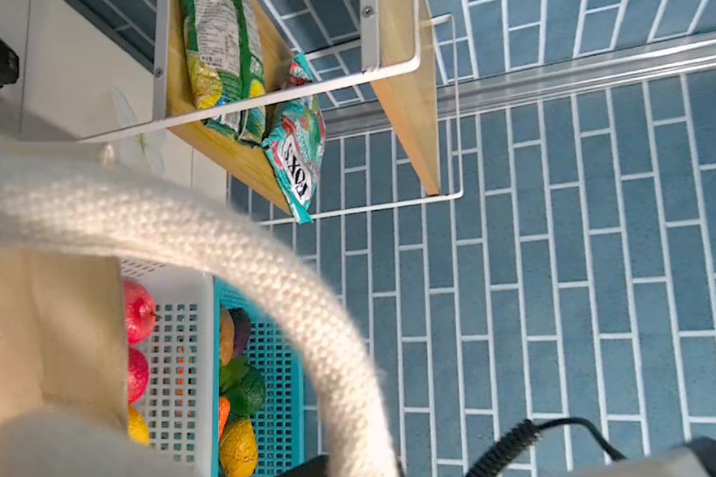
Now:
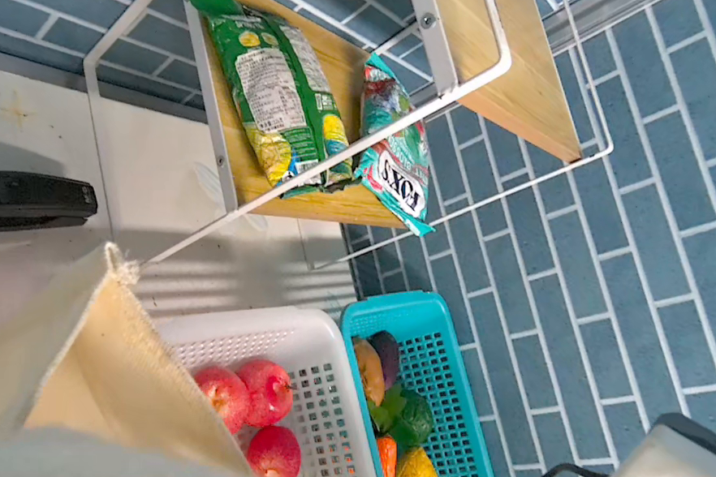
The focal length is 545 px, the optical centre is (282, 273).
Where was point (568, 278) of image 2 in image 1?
[403, 302]
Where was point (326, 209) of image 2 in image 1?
[232, 161]
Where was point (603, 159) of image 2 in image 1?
[451, 207]
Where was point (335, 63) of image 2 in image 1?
[269, 48]
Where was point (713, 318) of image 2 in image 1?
[498, 357]
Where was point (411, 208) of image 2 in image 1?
[298, 194]
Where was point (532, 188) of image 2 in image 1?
[394, 218]
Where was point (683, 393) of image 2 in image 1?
[465, 412]
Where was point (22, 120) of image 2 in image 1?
out of view
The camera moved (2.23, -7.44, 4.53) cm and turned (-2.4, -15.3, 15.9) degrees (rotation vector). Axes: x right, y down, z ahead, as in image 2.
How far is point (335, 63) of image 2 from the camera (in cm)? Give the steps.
Match in image 1: (269, 48)
Lens distortion: small, but non-square pixels can throw off triangulation
Depth by eye ~ 54.4 cm
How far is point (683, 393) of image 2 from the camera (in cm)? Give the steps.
Match in image 1: (465, 412)
Lens distortion: small, but non-square pixels can throw off triangulation
Depth by eye ~ 59.1 cm
